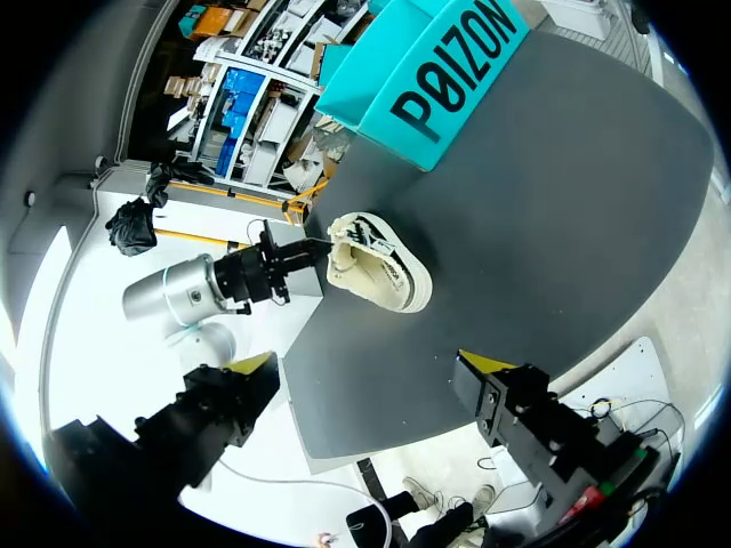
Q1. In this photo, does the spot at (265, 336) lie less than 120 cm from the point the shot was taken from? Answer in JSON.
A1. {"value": true}

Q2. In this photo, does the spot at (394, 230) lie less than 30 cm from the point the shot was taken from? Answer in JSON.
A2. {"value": false}

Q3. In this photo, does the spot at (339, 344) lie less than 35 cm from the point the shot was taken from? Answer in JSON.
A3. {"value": false}

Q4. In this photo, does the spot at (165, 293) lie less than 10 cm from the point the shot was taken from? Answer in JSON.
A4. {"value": false}

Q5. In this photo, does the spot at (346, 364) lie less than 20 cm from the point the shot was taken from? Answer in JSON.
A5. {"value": false}

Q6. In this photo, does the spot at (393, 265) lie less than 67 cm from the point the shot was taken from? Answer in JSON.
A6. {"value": true}

